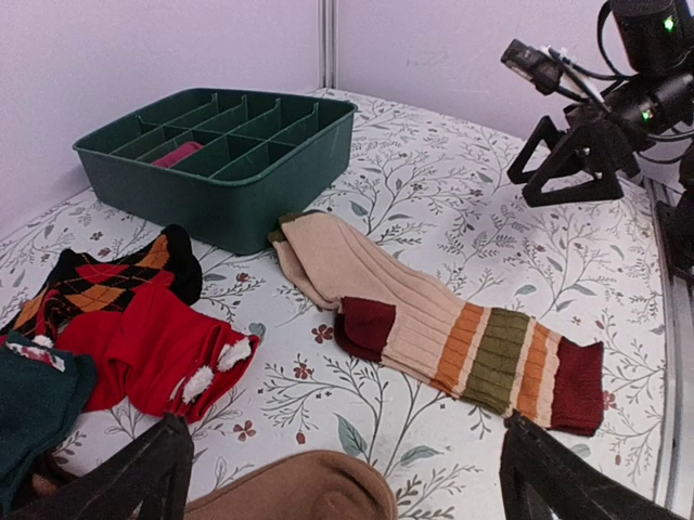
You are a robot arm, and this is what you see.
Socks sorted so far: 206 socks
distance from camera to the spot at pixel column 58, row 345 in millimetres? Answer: 225 millimeters
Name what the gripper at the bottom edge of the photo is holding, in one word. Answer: Nothing
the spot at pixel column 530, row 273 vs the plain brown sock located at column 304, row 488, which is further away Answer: The spot at pixel column 530, row 273
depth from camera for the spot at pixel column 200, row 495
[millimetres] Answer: 172 millimeters
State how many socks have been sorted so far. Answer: 206 socks
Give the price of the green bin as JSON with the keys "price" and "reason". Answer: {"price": null, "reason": "The price can't be told from the photo."}
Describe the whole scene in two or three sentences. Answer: Several socks, including striped, red, argyle and brown ones, lie on a white surface printed with leafy branches and small red flowers. Behind them is a dark green bin split into compartments, one of which has something reddish-pink in it. Another black robot gripper reaches in at the upper right.
